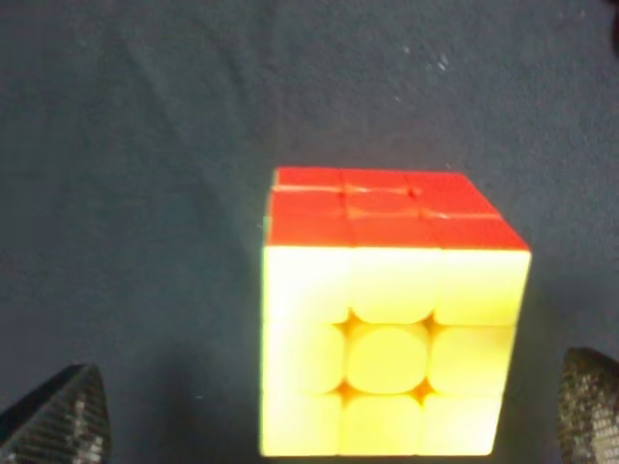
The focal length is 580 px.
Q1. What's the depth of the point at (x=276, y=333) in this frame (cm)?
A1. Estimated at 12.5 centimetres.

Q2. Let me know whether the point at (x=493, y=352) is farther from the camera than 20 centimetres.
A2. No.

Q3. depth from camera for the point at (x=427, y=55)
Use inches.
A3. The point at (x=427, y=55) sits about 6.2 inches away.

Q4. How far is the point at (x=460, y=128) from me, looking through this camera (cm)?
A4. 16.7 centimetres.

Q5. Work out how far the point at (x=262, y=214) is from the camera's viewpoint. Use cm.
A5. About 17.4 centimetres from the camera.

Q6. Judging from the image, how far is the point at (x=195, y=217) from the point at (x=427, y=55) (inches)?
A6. It's about 3.2 inches.

